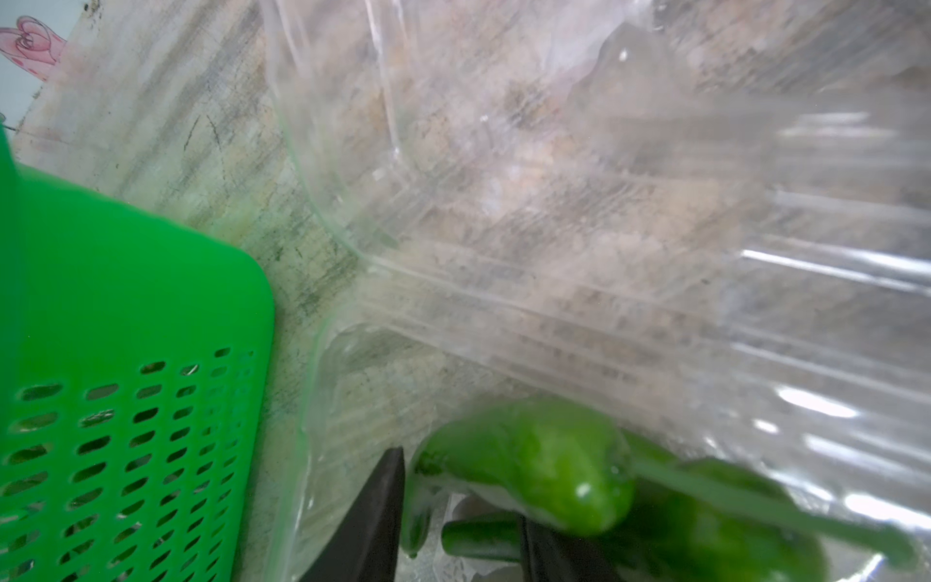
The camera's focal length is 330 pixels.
Figure out the distance from the fingertips to the container at pixel column 654, row 241. -> 0.086 m
How far left or right should I steer the arm to line up with the green basket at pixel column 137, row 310? -> left: 0.101 m
distance from camera to the green basket? -> 0.101 m
In the image, to point at the green basket, up or down for the end effector? -> up
